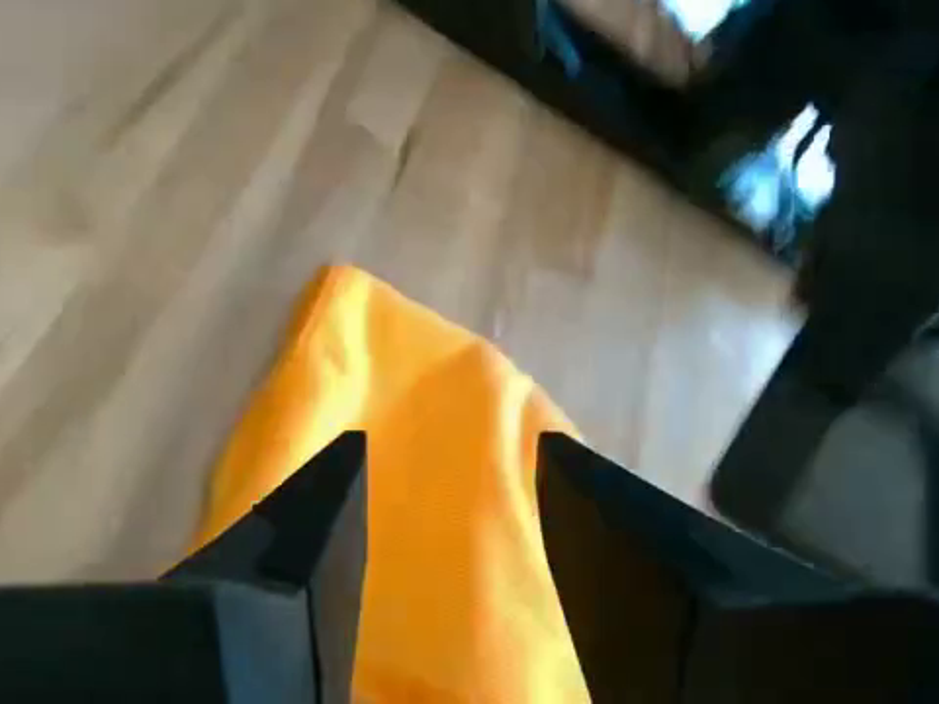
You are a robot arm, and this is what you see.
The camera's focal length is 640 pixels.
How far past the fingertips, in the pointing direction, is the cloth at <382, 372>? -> 5.8 in forward.
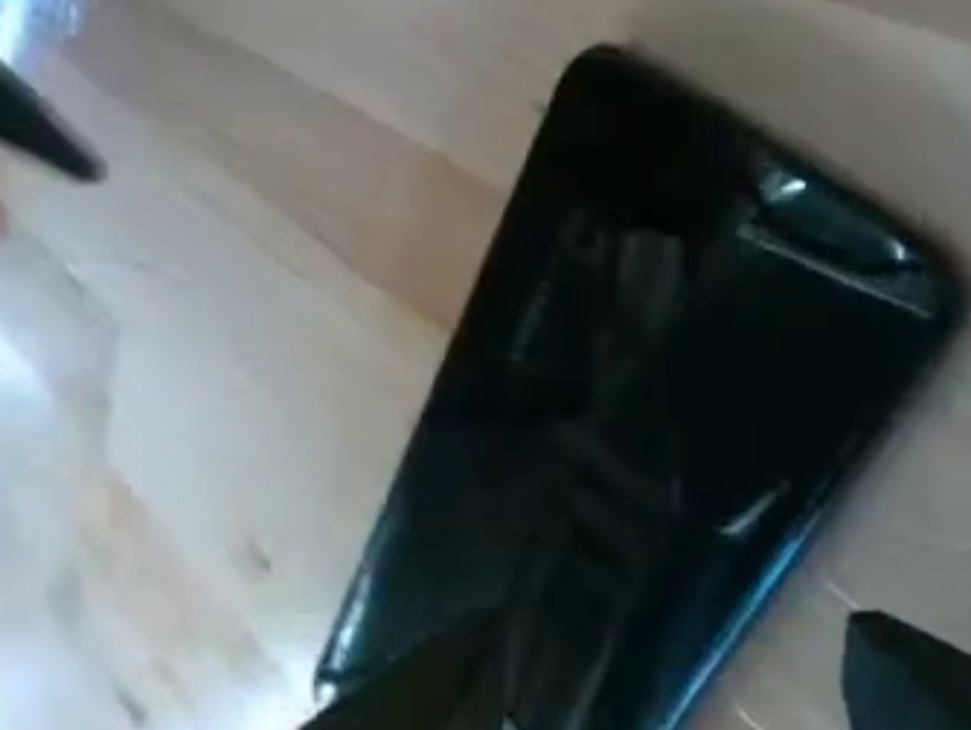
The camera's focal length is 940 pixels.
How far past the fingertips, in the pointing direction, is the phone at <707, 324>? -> 2.0 in forward.
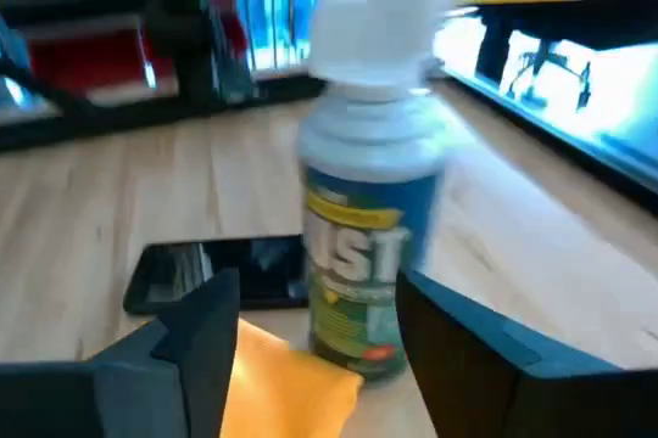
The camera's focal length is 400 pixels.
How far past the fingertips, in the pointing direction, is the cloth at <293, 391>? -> 3.2 in forward.
